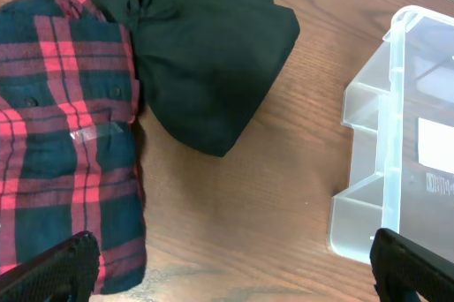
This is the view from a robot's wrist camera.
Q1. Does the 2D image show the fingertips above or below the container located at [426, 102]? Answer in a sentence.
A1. The fingertips appear below the container located at [426, 102] in the 2D image.

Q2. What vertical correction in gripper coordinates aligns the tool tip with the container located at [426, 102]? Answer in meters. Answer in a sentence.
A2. Shift 0.057 m down.

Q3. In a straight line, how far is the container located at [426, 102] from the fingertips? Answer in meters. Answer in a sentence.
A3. It measures 0.443 m.

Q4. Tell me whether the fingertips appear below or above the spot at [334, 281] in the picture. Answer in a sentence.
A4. In the picture, the fingertips are above the spot at [334, 281].

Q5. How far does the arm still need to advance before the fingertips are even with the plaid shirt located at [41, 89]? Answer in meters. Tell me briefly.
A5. Close to 0.193 m.

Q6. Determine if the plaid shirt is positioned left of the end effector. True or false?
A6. True

